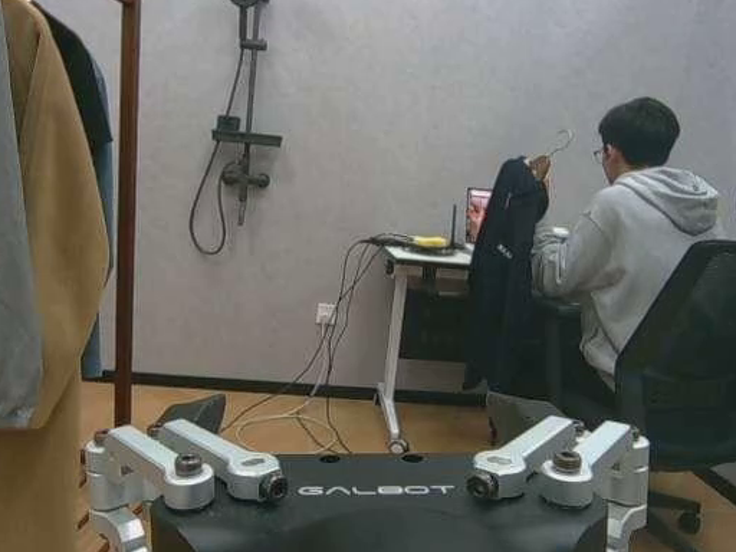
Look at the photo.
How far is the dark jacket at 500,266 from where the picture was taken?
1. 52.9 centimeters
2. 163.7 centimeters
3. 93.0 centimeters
2
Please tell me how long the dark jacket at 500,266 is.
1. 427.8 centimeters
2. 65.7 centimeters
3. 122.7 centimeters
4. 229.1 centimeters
2
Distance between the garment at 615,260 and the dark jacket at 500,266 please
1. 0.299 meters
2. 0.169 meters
1
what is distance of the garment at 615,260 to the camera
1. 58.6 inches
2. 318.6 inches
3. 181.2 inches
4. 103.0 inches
1
